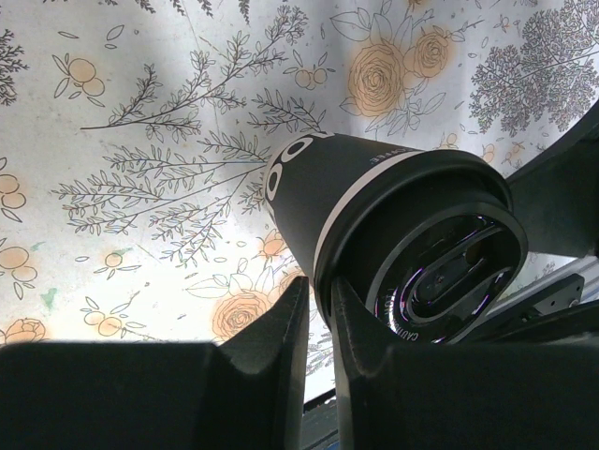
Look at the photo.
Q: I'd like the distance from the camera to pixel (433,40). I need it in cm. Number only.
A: 24.4
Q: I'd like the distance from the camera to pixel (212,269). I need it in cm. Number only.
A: 24.7
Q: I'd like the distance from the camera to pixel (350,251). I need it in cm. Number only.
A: 14.0
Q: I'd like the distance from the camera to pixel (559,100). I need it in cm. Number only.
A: 31.1
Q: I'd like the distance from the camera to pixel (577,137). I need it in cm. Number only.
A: 16.9
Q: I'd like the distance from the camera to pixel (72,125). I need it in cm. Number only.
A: 19.0
